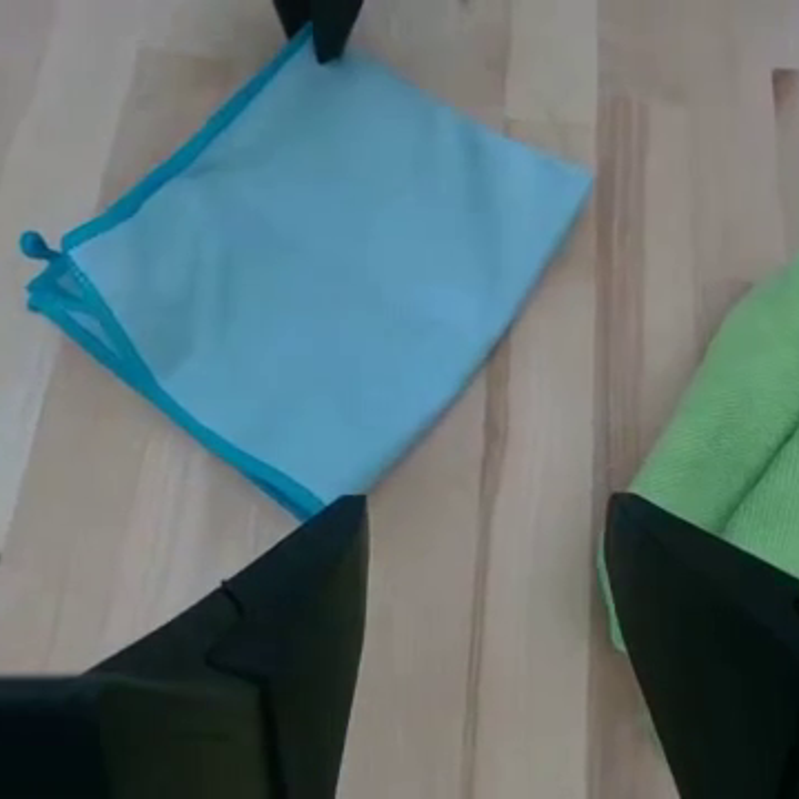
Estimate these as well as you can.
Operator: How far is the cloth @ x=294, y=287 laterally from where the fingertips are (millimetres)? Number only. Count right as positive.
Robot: -70
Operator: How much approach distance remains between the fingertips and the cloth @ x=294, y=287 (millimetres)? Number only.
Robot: 226
